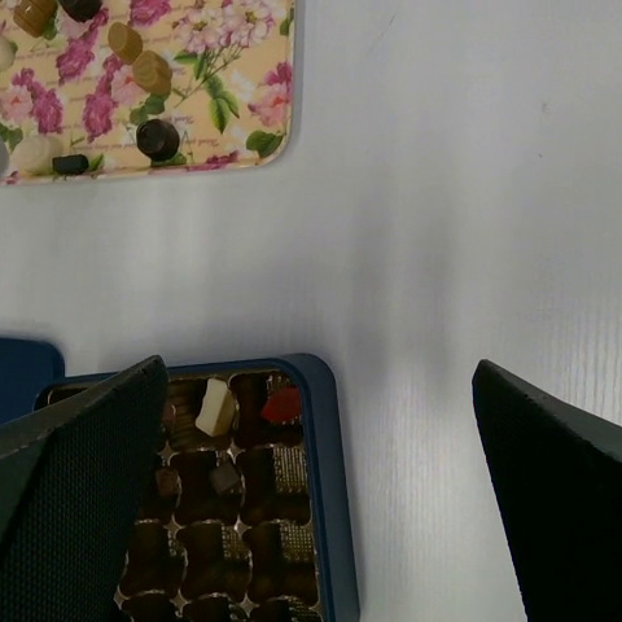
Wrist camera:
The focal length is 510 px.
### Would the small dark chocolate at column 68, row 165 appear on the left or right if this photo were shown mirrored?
Right.

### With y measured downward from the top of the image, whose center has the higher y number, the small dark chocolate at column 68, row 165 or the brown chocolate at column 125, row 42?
The small dark chocolate.

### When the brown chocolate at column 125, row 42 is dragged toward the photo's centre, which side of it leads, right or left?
Right.

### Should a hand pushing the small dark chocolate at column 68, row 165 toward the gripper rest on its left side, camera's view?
Yes.

